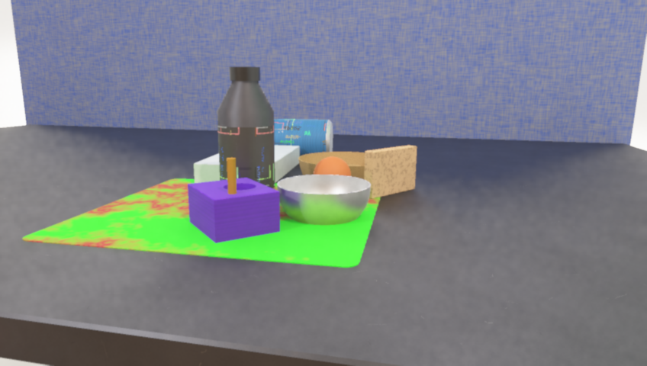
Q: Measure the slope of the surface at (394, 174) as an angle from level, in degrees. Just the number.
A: 90
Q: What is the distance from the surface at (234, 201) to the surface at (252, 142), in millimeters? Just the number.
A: 92
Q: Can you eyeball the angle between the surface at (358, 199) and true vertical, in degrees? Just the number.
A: 6
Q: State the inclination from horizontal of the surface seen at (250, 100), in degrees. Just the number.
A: 62
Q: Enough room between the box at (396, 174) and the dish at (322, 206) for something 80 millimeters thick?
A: No
